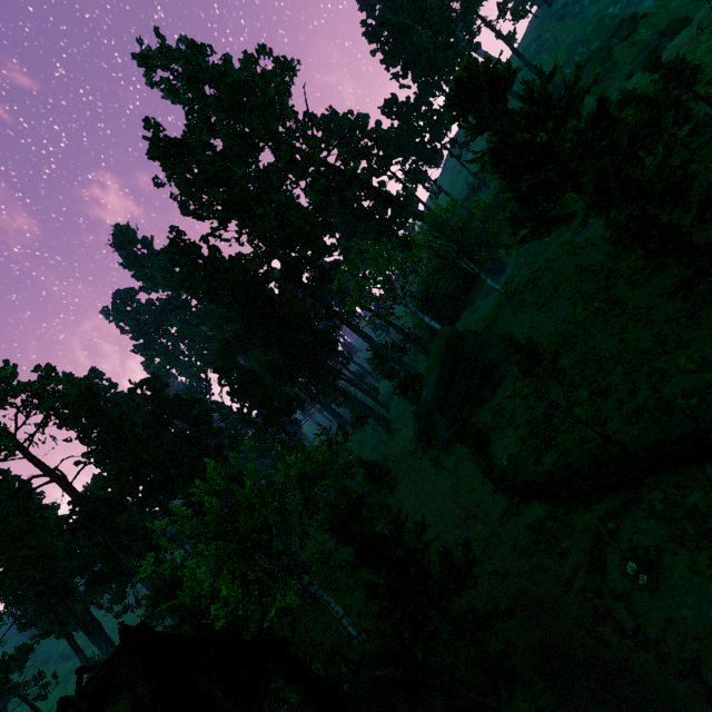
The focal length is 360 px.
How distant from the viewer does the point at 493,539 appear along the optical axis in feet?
45.4

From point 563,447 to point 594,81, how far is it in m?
15.2

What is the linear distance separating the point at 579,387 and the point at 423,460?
1328 centimetres

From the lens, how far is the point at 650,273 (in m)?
17.7

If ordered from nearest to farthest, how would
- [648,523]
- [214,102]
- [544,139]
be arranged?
[648,523] → [544,139] → [214,102]

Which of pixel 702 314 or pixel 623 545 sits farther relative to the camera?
pixel 702 314

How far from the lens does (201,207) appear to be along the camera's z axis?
4128 centimetres

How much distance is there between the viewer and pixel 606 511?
32.9 feet

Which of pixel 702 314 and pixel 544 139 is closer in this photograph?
pixel 702 314

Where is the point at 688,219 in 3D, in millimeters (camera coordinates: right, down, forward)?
(17578, -7214, 18844)

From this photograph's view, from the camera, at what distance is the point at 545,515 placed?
39.1ft

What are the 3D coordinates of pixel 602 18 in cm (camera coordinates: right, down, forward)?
(3818, -5231, 5516)

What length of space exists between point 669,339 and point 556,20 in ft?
281

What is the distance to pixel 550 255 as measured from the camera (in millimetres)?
34031

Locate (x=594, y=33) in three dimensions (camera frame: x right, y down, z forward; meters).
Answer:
(37.66, -50.83, 56.19)

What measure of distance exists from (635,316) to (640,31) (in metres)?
54.0

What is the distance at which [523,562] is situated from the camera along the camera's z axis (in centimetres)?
1172

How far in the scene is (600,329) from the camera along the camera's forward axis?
59.1 feet

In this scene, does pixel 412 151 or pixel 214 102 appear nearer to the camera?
pixel 214 102

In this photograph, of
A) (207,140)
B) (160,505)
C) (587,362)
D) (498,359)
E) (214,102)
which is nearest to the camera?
(587,362)

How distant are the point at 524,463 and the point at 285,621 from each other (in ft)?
70.9

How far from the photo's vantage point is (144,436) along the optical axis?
126 ft

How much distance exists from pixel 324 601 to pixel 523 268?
1356 inches
